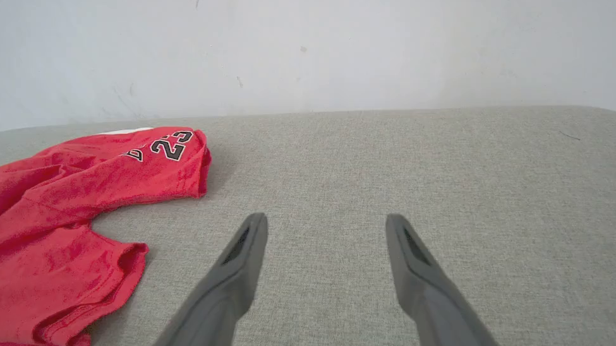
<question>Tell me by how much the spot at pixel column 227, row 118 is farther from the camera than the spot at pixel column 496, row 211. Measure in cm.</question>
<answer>21</answer>
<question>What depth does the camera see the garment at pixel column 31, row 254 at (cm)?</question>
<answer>26</answer>
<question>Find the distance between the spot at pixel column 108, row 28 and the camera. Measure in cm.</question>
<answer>54</answer>
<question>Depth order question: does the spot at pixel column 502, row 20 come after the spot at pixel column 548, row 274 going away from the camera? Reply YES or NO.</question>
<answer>YES</answer>
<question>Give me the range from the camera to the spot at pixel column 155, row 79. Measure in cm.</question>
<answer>59</answer>
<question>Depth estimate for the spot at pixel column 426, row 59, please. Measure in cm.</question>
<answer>47</answer>
